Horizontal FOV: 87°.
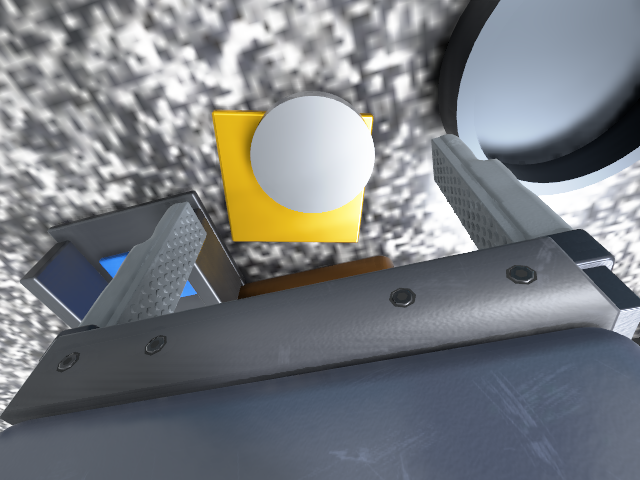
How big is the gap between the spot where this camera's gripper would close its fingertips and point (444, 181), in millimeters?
58

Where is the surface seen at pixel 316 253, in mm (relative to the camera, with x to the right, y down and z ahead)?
(-3, 10, 253)

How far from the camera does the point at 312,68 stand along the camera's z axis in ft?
0.578

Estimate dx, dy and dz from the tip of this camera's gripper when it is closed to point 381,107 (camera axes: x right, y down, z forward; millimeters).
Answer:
(40, -52, 35)

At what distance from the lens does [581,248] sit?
74 mm

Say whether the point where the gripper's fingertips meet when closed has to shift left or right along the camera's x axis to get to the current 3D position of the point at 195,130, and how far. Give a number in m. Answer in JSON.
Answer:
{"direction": "left", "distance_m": 0.067}

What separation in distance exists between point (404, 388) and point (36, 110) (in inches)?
9.34

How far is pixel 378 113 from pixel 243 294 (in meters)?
0.159

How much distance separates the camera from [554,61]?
6.74 inches

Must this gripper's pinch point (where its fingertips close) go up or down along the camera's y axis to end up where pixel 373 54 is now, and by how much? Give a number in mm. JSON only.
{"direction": "up", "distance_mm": 73}

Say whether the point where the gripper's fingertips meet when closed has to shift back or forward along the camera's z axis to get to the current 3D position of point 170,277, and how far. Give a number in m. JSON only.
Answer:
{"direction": "back", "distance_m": 0.024}

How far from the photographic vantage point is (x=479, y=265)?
63 millimetres

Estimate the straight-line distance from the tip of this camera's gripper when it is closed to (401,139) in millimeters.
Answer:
80

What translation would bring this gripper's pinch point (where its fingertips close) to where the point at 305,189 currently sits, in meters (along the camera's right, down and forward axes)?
(-0.004, -0.007, 0.047)

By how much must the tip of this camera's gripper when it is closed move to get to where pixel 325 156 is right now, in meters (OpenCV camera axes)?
(0.008, -0.024, 0.035)

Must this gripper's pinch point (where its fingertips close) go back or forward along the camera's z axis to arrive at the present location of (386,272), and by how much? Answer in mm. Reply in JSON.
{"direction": "back", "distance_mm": 87}

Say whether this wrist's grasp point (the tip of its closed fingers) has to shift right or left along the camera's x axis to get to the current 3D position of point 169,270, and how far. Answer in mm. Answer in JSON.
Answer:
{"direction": "left", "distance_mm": 53}

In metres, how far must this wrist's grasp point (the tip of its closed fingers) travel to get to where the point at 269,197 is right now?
0.067

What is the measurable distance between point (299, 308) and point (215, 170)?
166mm

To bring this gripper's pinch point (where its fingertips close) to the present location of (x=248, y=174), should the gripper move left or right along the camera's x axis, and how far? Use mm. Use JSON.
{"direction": "left", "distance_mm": 39}
